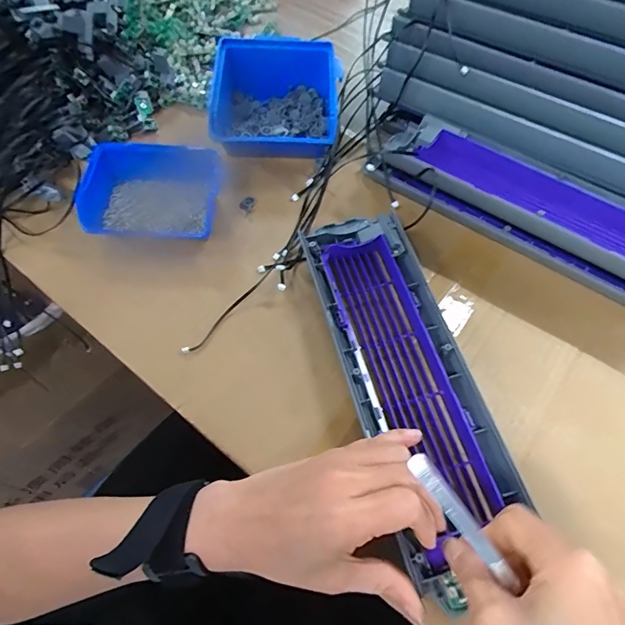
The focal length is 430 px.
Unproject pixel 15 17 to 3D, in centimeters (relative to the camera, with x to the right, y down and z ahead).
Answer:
(-27.2, -27.0, 39.8)

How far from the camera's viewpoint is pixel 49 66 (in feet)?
1.340

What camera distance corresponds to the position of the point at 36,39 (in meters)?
0.407

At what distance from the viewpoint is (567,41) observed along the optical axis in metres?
0.377

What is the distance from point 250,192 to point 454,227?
0.631 feet

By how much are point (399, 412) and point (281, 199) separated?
0.756 ft

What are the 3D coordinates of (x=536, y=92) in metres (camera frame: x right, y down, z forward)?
(0.199, -0.196, 0.386)

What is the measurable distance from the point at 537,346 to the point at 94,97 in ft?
1.628

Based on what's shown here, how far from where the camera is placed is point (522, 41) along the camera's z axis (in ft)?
1.254

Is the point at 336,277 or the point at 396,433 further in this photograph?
the point at 336,277

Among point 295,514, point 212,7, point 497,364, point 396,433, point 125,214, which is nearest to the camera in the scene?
point 295,514

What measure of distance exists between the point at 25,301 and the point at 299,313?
1.248 feet

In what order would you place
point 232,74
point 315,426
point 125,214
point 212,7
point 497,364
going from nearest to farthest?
point 315,426 < point 497,364 < point 125,214 < point 232,74 < point 212,7

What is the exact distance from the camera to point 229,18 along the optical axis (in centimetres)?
56.4

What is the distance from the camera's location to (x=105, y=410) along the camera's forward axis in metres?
0.804

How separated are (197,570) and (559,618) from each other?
18.6 cm

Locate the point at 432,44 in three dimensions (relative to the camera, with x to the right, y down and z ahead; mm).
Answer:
(105, -236, 382)

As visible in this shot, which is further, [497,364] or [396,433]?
[497,364]

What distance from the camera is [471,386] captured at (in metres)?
0.299

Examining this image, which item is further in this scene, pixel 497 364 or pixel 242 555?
pixel 497 364

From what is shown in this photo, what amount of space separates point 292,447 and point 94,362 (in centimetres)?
48.2

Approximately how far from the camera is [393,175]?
1.315 feet

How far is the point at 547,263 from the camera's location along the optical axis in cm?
37.0
